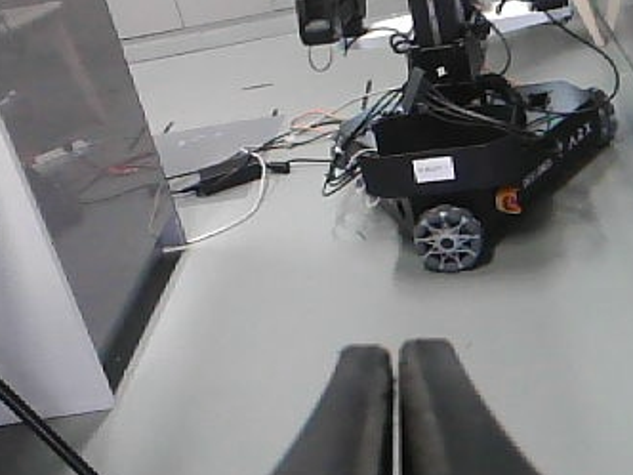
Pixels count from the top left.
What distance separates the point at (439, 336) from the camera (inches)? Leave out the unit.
69.0
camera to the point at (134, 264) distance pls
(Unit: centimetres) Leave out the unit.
205.3
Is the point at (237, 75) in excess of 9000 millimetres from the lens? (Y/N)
N.
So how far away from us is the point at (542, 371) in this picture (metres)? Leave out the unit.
1.590
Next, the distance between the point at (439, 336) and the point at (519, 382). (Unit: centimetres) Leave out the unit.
21.5
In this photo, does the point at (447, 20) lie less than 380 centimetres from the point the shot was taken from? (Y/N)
Y.
